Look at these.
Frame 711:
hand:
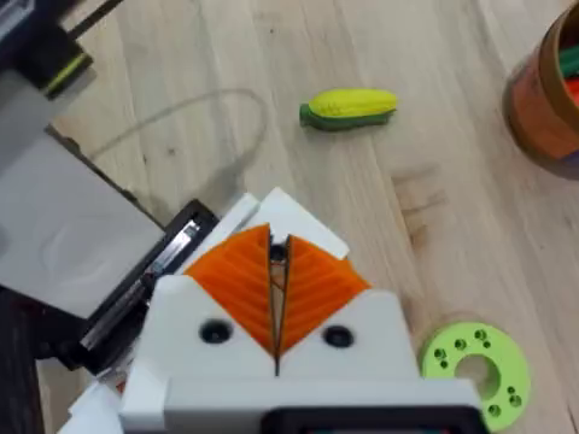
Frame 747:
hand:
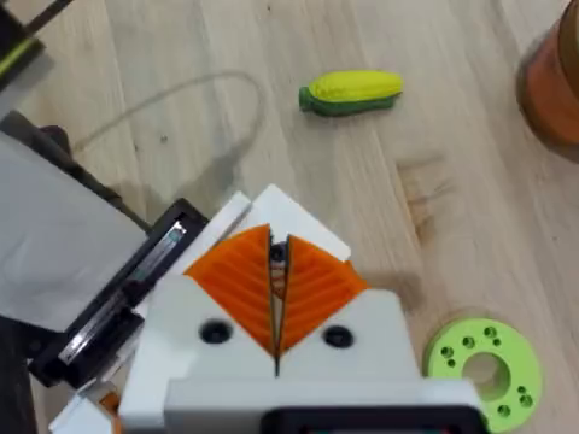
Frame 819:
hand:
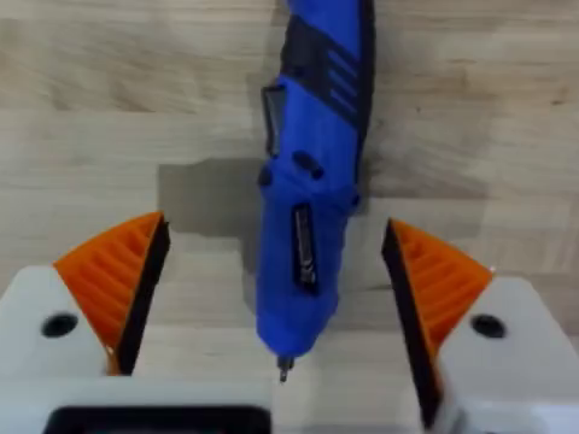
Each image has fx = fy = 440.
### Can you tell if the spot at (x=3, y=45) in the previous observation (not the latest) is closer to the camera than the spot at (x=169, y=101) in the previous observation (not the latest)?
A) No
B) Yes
B

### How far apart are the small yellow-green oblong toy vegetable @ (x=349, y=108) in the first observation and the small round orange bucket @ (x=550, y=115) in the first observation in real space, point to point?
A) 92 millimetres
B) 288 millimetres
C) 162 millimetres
C

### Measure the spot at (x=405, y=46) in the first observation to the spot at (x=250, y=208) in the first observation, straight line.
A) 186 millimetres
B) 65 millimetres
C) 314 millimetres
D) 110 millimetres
C

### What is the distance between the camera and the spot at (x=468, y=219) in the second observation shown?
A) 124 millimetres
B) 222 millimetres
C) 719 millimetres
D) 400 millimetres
D

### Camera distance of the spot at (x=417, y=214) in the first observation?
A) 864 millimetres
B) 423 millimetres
B

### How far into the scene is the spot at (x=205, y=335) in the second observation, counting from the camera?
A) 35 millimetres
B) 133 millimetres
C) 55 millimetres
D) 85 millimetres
B

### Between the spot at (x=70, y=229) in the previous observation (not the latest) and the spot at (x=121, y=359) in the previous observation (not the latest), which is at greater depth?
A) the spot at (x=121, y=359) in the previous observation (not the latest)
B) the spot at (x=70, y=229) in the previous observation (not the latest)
A

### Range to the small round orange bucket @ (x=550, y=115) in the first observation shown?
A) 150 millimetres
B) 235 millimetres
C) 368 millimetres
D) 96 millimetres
C

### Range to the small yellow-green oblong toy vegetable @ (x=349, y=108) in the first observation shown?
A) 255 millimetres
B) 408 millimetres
B

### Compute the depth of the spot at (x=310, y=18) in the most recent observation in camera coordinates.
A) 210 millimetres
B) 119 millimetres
A

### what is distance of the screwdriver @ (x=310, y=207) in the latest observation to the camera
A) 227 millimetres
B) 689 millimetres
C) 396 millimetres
A

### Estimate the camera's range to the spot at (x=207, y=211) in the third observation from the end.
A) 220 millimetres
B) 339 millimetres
A

